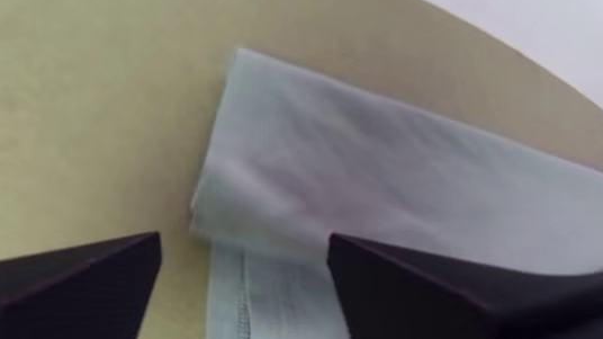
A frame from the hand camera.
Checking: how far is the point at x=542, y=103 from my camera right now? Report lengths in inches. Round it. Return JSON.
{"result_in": 14}

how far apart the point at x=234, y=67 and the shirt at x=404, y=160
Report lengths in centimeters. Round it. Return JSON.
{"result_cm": 11}

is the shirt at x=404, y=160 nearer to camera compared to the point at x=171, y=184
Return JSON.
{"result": false}

